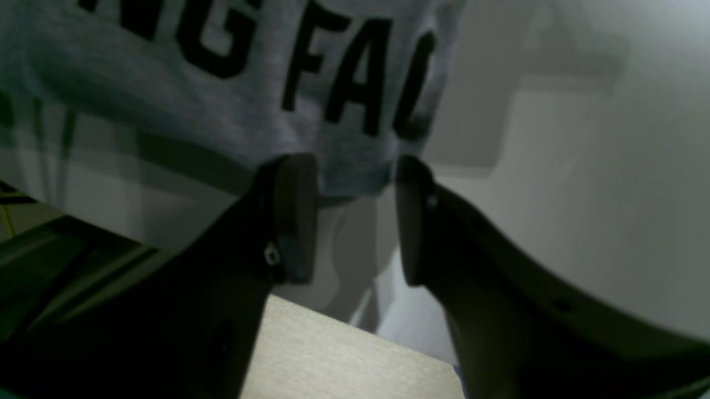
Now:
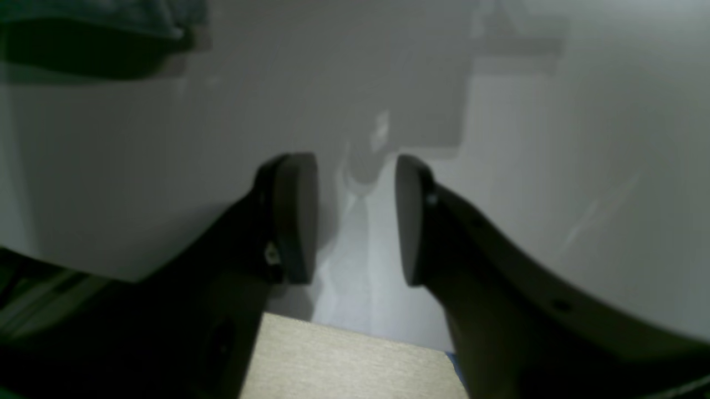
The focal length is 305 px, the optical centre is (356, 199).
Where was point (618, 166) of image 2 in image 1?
out of view
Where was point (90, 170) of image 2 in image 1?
[206, 163]
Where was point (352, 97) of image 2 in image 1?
[494, 124]
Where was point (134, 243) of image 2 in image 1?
hidden
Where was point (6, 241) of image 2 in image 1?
[107, 221]
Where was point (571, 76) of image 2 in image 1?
out of view
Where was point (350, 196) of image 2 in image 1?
hidden
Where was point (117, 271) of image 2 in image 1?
hidden
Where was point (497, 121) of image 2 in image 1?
[643, 170]
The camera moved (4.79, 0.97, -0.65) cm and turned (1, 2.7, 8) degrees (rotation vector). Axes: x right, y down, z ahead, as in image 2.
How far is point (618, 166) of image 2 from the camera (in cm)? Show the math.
In image 1: out of view, so can't triangulate
Depth ≈ 14.9 cm
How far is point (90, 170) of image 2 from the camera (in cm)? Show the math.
In image 1: (206, 163)
Lens distortion: small
Without the rotation = (206, 163) rotated by (-1, -2.7, -8) degrees = (185, 190)
Parallax in x = 185 - 90 = 95 px
Pixels from centre = 185 - 356 = -171 px
Depth = (focal length * move right - pixels from centre * move ahead) / parallax = (305 * 4.79 - (-171) * (-0.65)) / 95 = (1460.95 - 111.15) / 95 = 1349.8 / 95 = 14.2 cm
